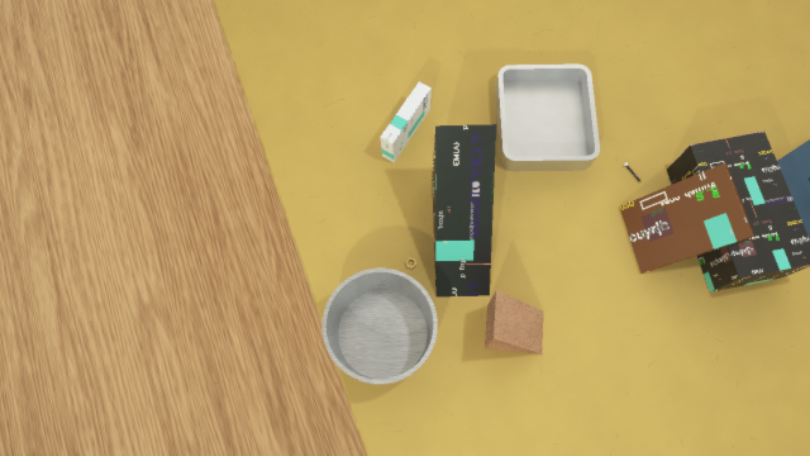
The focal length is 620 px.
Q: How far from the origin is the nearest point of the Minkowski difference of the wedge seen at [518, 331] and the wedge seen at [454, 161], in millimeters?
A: about 10 mm
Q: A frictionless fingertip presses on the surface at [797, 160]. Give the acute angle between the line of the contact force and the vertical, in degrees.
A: about 0°
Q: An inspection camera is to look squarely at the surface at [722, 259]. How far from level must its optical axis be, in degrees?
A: about 0°
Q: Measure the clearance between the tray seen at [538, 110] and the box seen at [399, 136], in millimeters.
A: about 72 mm
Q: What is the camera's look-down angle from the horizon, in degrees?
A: about 72°
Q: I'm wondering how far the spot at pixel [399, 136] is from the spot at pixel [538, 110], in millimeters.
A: about 160 mm
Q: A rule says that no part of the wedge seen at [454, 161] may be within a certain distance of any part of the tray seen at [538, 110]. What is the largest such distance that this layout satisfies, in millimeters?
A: about 24 mm
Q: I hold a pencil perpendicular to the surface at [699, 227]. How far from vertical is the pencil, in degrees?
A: about 46°
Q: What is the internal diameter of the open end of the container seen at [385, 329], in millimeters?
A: about 94 mm
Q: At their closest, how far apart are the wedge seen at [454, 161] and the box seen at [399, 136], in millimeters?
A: about 43 mm
